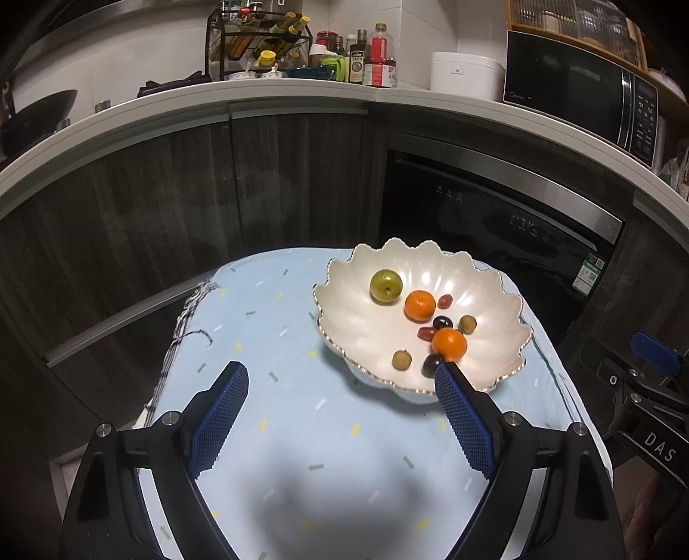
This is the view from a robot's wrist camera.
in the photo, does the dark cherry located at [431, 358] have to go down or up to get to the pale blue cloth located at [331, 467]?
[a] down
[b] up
[a] down
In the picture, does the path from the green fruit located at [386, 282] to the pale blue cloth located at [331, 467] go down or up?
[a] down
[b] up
[a] down
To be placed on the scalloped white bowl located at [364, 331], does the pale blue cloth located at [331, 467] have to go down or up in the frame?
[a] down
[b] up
[b] up
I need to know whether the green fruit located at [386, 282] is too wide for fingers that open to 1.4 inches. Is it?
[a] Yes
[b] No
[a] Yes
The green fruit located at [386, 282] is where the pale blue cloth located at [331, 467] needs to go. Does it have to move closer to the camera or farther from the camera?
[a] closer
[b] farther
[b] farther
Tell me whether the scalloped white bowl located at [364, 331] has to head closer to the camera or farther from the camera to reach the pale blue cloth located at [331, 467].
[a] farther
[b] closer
[b] closer
